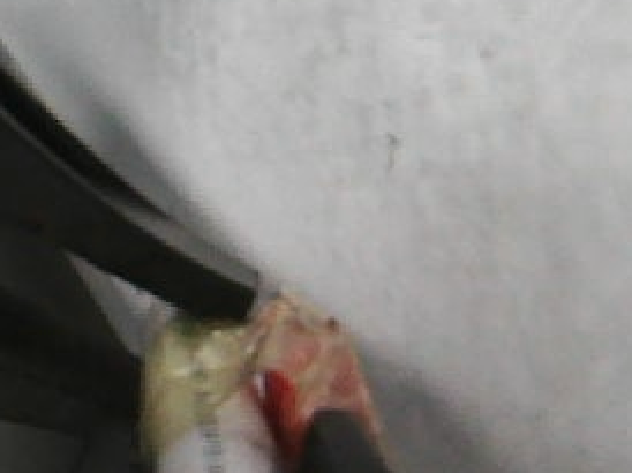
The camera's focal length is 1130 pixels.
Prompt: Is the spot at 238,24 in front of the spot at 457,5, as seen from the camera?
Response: no

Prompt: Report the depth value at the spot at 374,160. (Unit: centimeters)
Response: 22.3

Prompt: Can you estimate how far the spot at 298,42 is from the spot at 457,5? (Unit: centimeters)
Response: 3.9

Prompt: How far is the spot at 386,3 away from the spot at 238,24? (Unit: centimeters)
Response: 3.9

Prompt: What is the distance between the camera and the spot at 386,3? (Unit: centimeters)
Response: 21.8

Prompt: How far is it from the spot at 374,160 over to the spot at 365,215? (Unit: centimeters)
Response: 1.1

